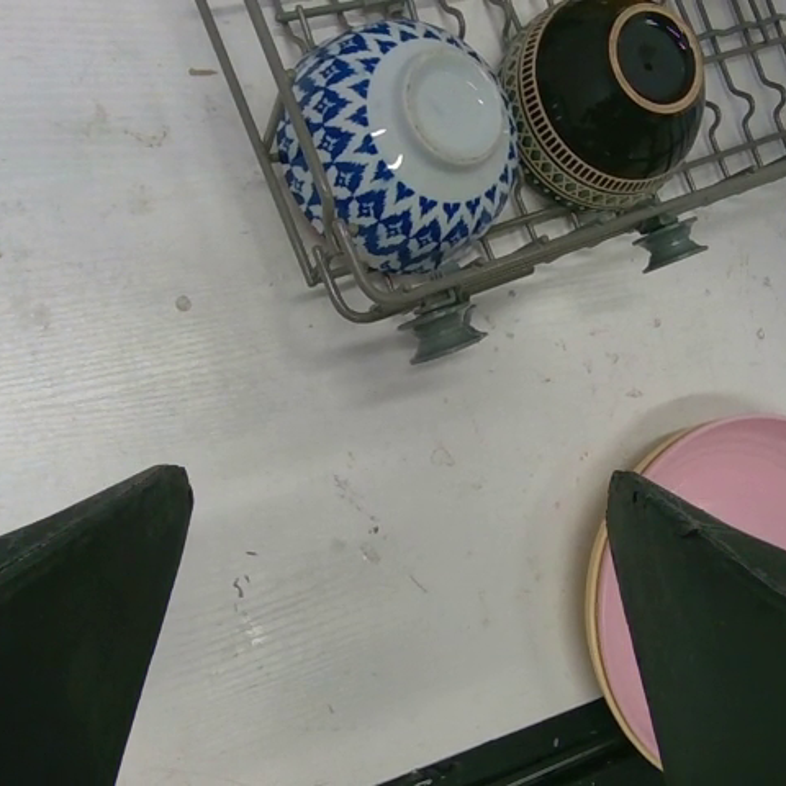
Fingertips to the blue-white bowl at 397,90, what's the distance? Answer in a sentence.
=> The gap from the gripper tips to the blue-white bowl is around 197 mm.
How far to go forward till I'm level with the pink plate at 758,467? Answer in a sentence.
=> Along the tool axis, the pink plate at 758,467 sits beyond the tool tip by 149 mm.
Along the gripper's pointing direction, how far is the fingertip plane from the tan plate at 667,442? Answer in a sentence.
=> The forward offset of the tan plate at 667,442 from the gripper's fingertips along the gripper's pointing direction is 139 mm.
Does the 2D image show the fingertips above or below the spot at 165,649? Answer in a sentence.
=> In the 2D image, the fingertips are above the spot at 165,649.
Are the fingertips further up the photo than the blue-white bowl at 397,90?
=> No.
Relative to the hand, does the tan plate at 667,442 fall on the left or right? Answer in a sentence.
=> With the gripper as reference, the tan plate at 667,442 sits to the right.
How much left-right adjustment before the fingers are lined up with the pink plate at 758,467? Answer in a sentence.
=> The TCP must translate sideways to align with the pink plate at 758,467, by 198 mm to the right.
